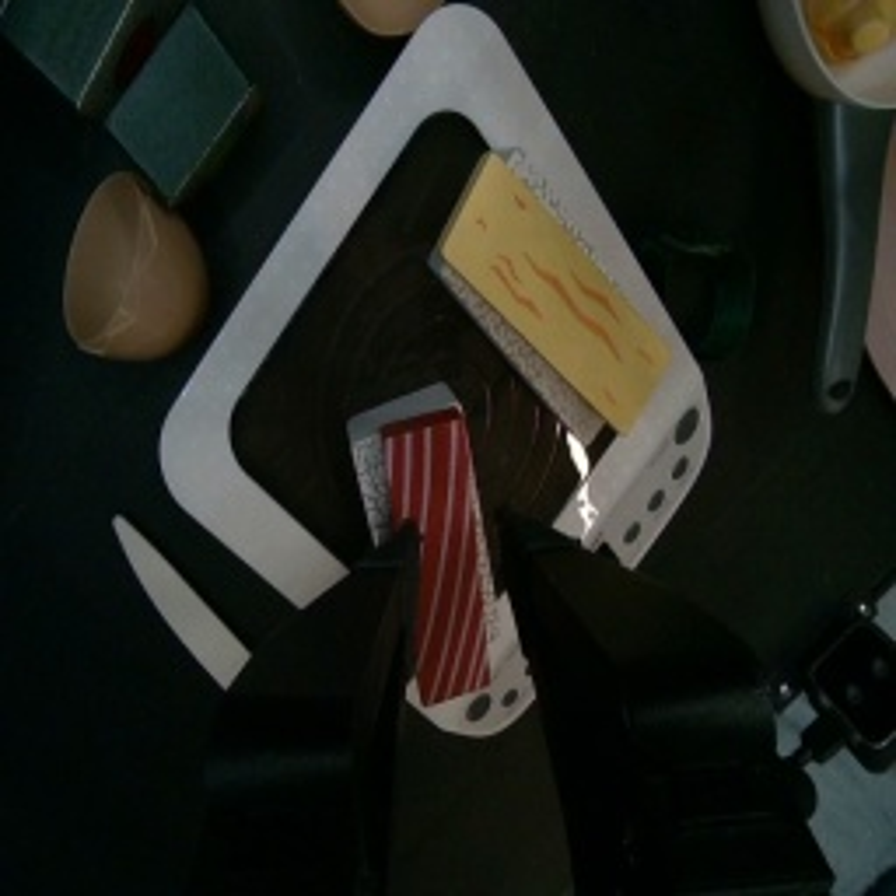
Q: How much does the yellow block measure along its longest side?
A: Roughly 7.8 cm.
